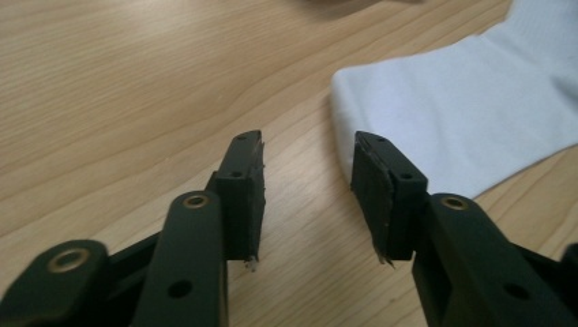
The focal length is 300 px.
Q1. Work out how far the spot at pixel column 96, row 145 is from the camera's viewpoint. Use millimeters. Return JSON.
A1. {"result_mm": 128}

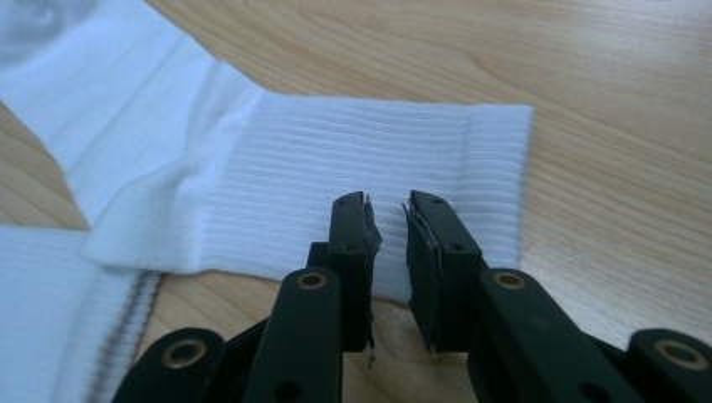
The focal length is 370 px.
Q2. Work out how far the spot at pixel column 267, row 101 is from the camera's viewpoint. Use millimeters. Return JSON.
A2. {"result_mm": 153}

